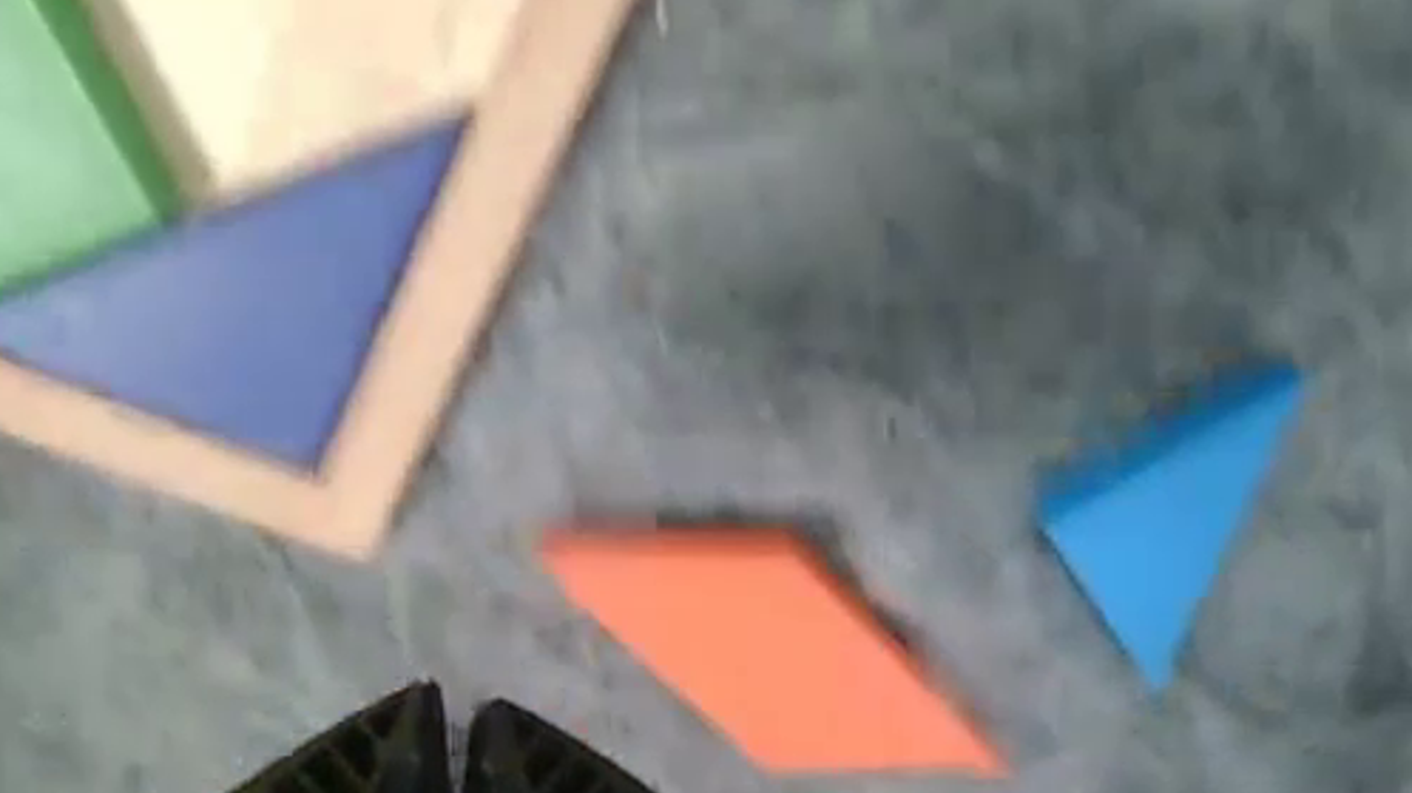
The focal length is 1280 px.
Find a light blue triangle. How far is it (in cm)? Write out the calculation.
Location: (1169, 515)
Opposite edges: (1079, 457), (1238, 533)
Size in the image = sqrt((1238 - 1079)**2 + (533 - 457)**2) = 176 px
Real size ~ 2.2 cm
Distance from the camera = focal length * real size / size in the image = 1280 * 2.2 / 176 = 16.0 cm
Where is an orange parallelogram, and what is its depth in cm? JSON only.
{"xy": [771, 646], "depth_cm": 17.3}
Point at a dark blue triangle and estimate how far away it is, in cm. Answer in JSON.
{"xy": [251, 314], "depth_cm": 15.2}
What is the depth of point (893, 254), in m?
0.156
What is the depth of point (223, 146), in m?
0.149
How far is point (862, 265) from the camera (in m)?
0.157
